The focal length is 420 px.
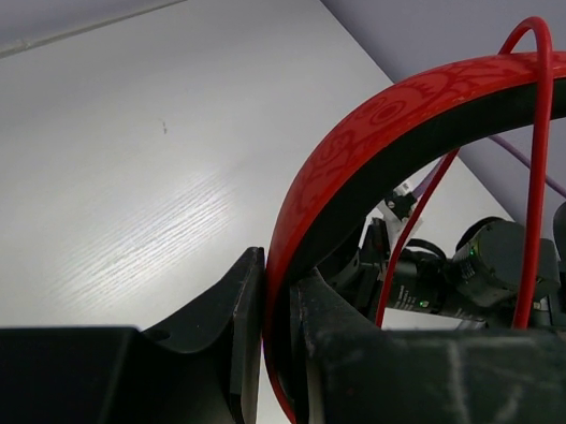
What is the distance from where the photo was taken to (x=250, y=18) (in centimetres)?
74.8

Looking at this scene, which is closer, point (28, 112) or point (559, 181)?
point (28, 112)

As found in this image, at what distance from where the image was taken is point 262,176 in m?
0.629

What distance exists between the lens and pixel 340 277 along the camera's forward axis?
363 millimetres

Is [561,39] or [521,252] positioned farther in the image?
[561,39]

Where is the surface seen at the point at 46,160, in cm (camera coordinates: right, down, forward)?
(-29.1, -6.4, 52.1)

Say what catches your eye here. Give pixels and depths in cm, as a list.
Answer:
- red patterned headband (376, 123): 9.9 cm

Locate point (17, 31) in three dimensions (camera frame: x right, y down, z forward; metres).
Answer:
(-0.352, -0.240, 0.559)

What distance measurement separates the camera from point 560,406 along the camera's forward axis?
29 mm

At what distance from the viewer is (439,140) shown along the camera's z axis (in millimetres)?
96

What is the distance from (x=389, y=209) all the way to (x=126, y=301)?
1.069 ft

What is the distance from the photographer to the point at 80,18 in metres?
0.607

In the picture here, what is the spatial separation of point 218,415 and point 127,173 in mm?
531

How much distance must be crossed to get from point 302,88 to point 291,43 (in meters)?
0.100

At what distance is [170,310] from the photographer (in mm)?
508

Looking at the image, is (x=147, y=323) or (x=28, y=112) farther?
(x=28, y=112)

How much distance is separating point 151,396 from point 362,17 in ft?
2.913

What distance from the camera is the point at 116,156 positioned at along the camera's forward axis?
1.827 ft
